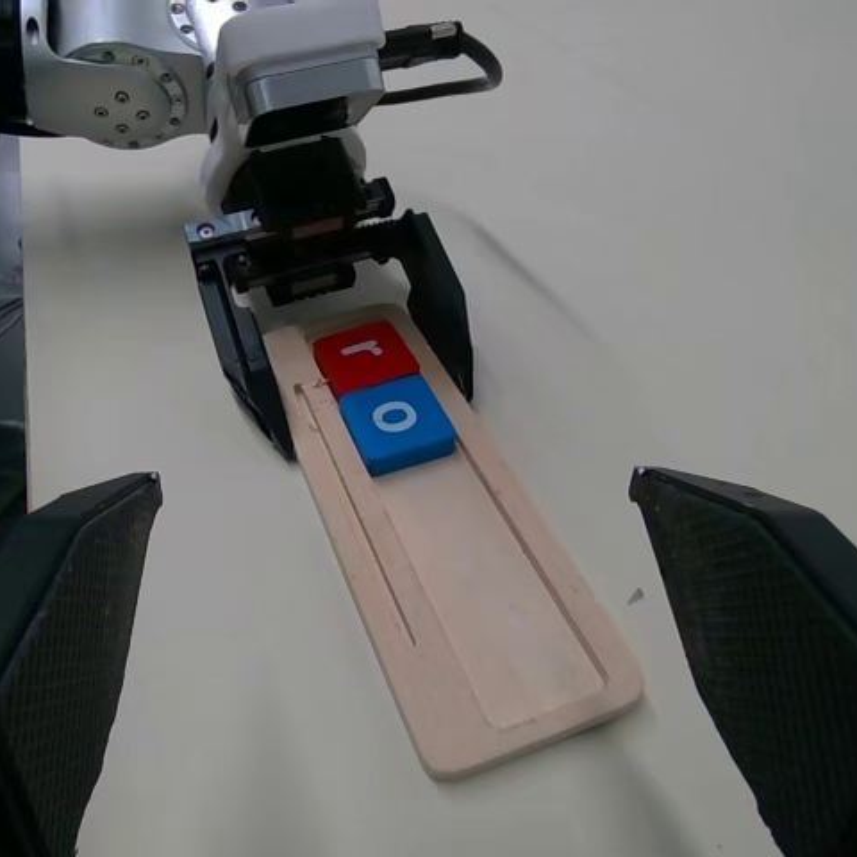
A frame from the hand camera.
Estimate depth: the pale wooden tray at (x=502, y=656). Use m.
0.190
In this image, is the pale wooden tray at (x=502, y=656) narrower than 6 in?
yes
